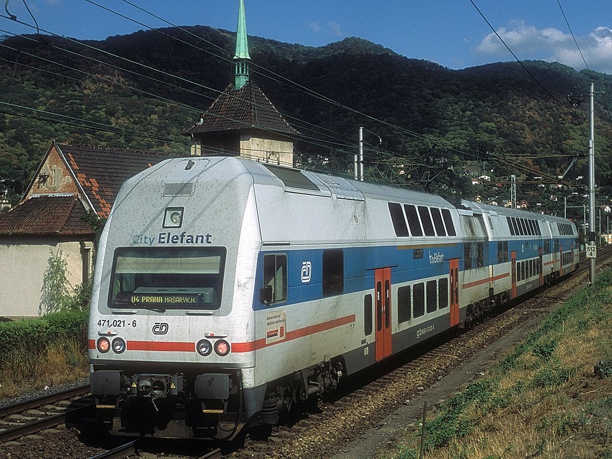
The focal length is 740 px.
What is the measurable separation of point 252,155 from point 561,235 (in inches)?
767

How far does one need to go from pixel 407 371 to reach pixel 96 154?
61.0ft

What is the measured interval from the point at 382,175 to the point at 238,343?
1976 centimetres

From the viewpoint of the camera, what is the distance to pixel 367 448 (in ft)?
35.0

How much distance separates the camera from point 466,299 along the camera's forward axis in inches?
837

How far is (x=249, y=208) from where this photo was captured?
32.7ft

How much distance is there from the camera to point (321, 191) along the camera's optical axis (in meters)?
12.1

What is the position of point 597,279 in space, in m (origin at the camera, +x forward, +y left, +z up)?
(36.56, -14.35, -2.44)

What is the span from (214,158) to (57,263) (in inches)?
683

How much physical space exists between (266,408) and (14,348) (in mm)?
7735

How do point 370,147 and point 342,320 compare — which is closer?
point 342,320

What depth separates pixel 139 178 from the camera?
35.7 feet

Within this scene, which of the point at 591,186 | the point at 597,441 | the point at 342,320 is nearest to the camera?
the point at 597,441

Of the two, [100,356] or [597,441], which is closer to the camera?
[597,441]

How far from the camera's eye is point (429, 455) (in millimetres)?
9107

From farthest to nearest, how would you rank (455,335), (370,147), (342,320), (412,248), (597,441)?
(370,147) → (455,335) → (412,248) → (342,320) → (597,441)

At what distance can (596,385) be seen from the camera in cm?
1049

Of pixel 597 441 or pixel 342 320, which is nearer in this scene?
pixel 597 441

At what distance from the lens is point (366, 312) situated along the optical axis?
1346 cm

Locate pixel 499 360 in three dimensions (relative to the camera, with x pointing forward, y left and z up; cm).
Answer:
(1730, -452, -306)

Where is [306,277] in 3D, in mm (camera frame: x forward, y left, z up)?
(11034, -8, -726)

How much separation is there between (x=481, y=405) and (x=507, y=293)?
17560 millimetres

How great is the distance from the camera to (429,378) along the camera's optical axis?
1601 centimetres
